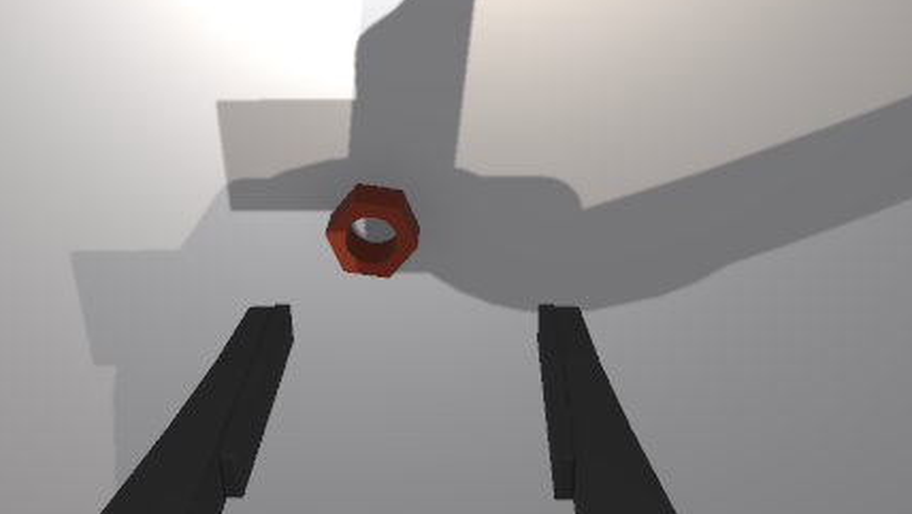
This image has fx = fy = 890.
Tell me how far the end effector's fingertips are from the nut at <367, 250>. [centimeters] Around 4.6cm.
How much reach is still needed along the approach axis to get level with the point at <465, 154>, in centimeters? Around 4.6cm.
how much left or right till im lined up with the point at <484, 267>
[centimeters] Right by 1.2cm.
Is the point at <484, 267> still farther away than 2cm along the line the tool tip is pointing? Yes.
